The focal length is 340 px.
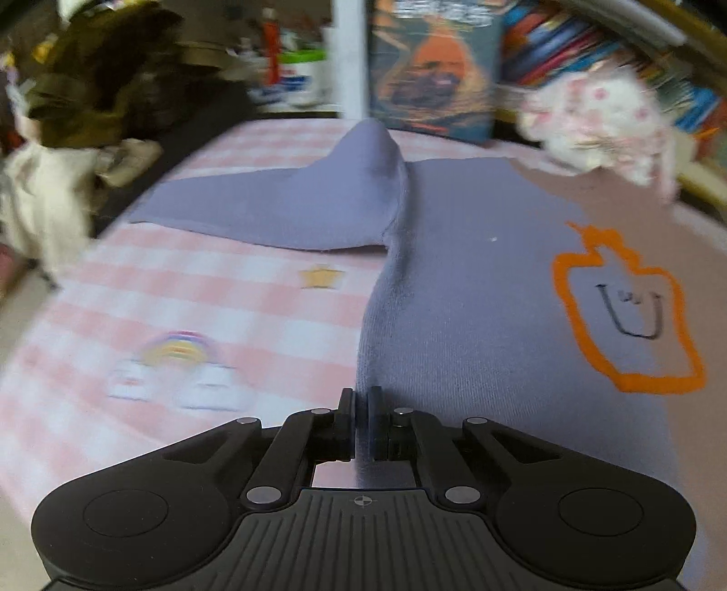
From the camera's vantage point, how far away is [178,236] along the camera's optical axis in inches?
10.72

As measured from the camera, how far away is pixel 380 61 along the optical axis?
1.183 ft

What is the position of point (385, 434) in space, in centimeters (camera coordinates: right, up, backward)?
(0.7, -3.8, -10.3)

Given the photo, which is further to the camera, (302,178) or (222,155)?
(222,155)

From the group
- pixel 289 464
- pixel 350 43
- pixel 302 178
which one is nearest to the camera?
pixel 289 464

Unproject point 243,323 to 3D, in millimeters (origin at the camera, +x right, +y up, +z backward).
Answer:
(-77, -6, -207)

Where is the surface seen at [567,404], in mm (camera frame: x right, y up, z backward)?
(105, -47, -149)

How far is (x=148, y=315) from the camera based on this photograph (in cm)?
21.2

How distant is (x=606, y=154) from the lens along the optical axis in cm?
30.8

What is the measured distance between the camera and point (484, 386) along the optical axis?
160mm

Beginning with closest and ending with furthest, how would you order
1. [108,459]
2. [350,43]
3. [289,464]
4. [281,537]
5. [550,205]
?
1. [281,537]
2. [289,464]
3. [108,459]
4. [550,205]
5. [350,43]

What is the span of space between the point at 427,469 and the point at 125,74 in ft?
1.857

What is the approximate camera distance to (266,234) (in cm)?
26.2

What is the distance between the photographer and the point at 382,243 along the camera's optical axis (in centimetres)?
24.2

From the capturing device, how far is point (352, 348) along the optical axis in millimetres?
195

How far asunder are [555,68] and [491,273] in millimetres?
436

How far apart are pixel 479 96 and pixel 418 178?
181 millimetres

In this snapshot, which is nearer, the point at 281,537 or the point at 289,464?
the point at 281,537

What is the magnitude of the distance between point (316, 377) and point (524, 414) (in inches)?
4.39

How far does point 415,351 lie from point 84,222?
41.2 cm

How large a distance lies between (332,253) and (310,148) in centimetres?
20.8

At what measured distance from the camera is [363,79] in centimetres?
39.1

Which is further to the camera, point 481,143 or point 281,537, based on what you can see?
point 481,143
